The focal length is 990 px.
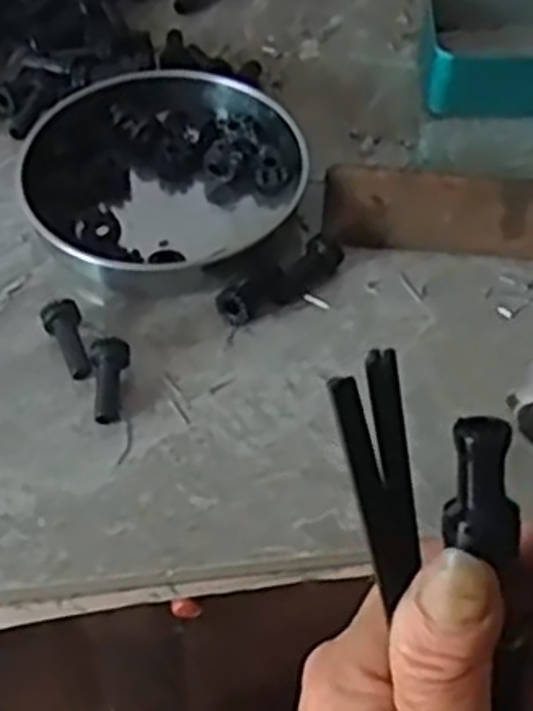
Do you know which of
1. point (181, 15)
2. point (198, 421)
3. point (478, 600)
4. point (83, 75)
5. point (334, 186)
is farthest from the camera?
point (181, 15)

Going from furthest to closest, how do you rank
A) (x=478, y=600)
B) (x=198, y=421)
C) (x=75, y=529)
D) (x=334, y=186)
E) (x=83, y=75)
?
(x=83, y=75) > (x=334, y=186) > (x=198, y=421) > (x=75, y=529) > (x=478, y=600)

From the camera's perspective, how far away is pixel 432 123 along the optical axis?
575 mm

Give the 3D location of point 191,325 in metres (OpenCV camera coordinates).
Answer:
(-0.036, -0.014, 0.467)

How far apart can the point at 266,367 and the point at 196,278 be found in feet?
0.198

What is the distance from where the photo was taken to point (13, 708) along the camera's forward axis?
1.019 meters

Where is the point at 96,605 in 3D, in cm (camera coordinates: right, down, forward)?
(-6.8, 10.0, 38.2)

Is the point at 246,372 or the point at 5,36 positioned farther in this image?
the point at 5,36

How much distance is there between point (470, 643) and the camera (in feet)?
0.761

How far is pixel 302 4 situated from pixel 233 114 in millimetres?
145

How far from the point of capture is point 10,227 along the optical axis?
1.656ft

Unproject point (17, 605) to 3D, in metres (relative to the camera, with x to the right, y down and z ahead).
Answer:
(-0.100, 0.100, 0.382)

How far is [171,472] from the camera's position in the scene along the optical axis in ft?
1.354

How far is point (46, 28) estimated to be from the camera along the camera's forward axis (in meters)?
0.611

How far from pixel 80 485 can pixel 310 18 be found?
1.202 ft

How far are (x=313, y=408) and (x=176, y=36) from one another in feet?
0.934

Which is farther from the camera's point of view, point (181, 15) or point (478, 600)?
point (181, 15)

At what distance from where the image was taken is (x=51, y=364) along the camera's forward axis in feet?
1.479

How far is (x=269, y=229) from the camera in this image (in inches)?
19.81

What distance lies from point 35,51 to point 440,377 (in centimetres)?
32.6

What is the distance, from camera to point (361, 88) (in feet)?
1.943

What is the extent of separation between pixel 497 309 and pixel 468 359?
0.119 feet

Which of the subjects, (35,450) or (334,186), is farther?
(334,186)
